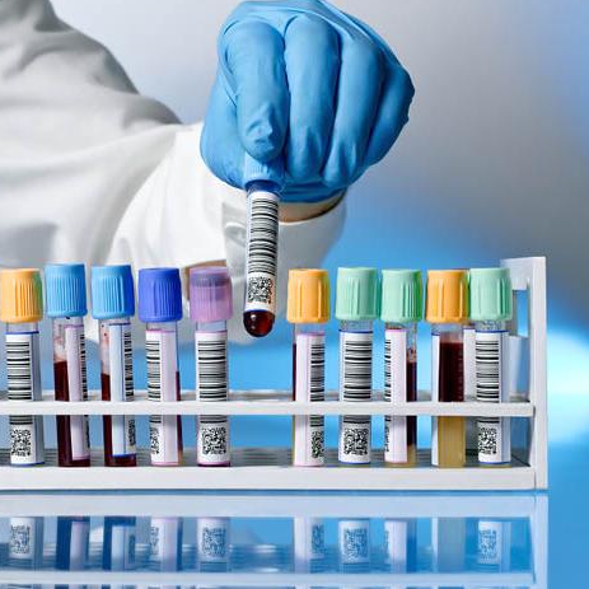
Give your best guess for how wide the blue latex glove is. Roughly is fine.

~88 mm

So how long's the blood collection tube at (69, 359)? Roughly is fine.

~82 mm

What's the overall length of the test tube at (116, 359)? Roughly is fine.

~81 mm

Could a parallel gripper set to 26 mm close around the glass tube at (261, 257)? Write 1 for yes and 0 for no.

1

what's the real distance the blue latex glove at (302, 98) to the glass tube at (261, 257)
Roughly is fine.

~87 mm

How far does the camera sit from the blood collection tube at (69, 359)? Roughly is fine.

~846 mm

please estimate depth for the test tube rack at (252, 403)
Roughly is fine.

~826 mm

